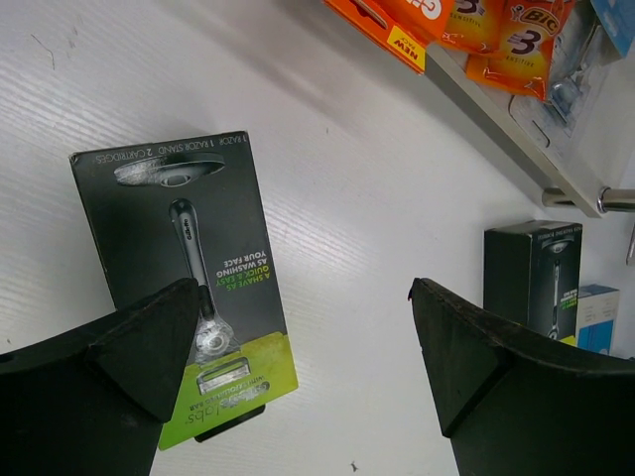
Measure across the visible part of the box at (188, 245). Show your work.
Real size ≈ 17.7 cm
Edges: (157, 144), (241, 415)
Size in the image = √((241 − 157)² + (415 − 144)²) = 284 px
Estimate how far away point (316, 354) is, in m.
0.342
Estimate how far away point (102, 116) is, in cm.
24.1
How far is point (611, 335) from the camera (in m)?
0.535
